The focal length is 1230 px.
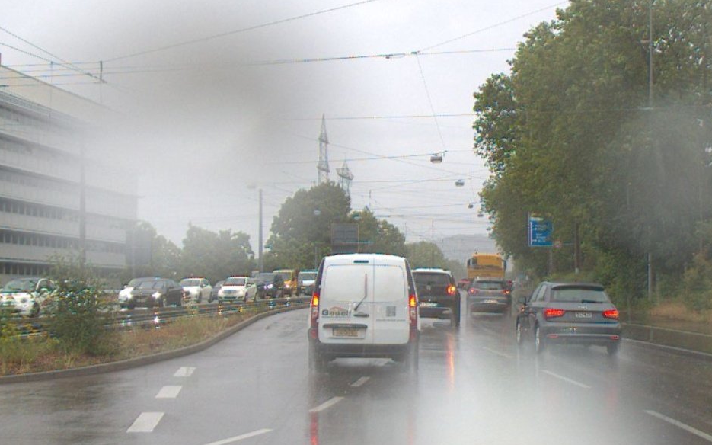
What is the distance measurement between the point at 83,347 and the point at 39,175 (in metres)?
3.77

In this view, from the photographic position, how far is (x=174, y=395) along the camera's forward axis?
50.1 feet

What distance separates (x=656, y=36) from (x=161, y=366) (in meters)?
33.9

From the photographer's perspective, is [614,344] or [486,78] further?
[486,78]

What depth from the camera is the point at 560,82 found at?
5092cm

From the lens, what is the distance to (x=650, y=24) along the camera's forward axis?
155 ft

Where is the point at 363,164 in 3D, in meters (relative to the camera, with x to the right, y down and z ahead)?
(0.12, -0.84, 18.83)

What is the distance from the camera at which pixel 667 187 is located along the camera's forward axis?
44.8m

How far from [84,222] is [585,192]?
35825mm

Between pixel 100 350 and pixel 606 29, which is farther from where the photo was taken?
pixel 606 29

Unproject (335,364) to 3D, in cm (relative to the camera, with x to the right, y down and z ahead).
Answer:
(-30, 203, 1842)

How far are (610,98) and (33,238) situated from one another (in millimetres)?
35698

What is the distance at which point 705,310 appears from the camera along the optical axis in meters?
35.7

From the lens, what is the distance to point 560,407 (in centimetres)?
2321

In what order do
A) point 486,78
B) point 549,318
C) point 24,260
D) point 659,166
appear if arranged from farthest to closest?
point 486,78 → point 659,166 → point 549,318 → point 24,260

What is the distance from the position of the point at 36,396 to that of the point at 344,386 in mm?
4419

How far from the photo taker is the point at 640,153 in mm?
42703

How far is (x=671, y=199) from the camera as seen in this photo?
4311cm

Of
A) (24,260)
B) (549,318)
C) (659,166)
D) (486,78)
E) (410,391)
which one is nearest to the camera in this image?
(24,260)

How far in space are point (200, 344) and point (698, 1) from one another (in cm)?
3094

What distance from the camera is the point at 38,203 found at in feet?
54.5

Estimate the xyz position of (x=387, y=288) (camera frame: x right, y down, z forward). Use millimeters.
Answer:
(471, 945, 18510)
